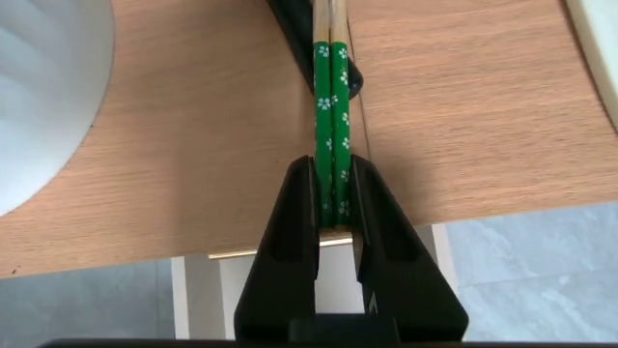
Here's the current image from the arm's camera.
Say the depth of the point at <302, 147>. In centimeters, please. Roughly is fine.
~14 centimeters

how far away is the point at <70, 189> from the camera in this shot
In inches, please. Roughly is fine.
~6 inches

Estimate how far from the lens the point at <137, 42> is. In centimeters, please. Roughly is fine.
~15 centimeters

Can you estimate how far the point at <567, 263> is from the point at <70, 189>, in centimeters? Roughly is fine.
~107 centimeters

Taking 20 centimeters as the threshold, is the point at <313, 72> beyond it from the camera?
no

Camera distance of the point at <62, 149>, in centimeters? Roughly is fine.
~15 centimeters

